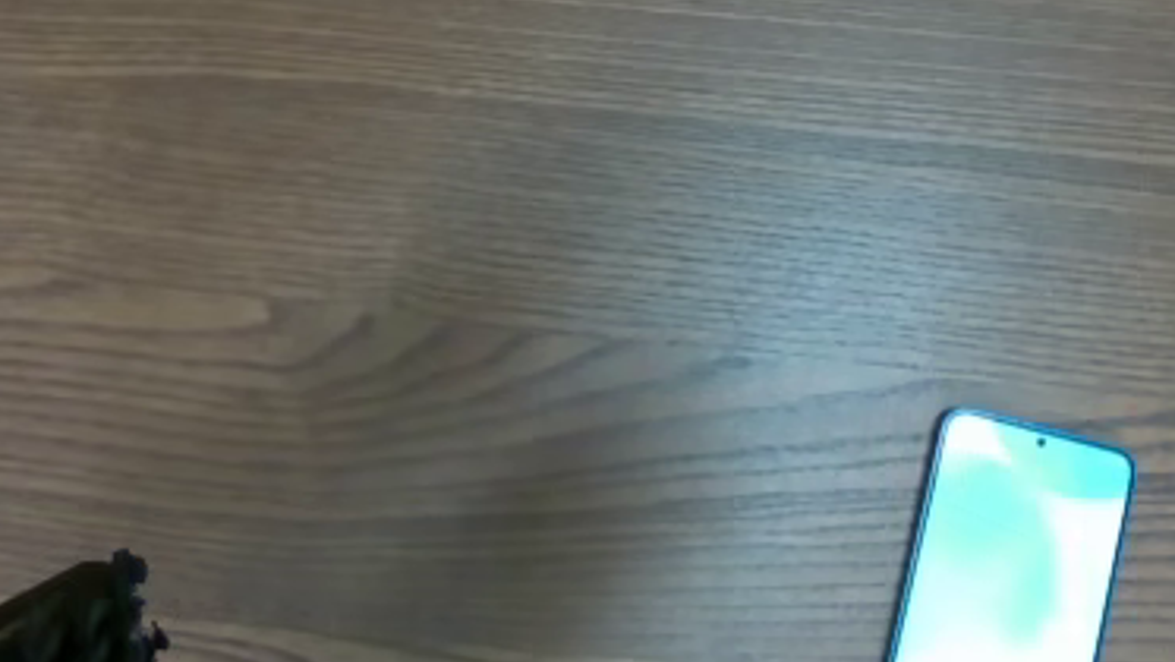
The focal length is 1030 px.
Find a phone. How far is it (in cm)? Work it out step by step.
Position in the image: (993, 619)
Edge pixels: (897, 613), (1097, 653)
Apparent size = √((1097 − 897)² + (653 − 613)²) = 204 px
Physical size ≈ 7.6 cm
Depth = focal length × physical size ÷ apparent size = 1030 × 7.6 ÷ 204 = 38.4 cm
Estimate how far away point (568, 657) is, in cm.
38.4
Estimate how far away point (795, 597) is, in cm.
38.8
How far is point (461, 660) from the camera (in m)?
0.38
